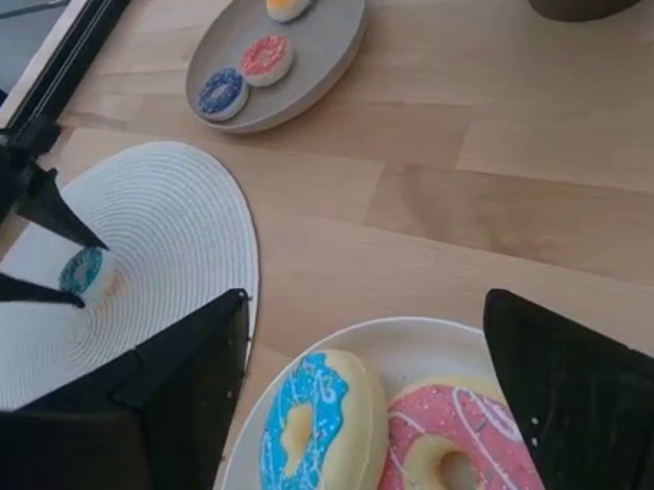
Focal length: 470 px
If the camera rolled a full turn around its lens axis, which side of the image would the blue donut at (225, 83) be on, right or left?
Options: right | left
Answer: left
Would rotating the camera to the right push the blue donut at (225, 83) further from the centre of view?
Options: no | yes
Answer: yes
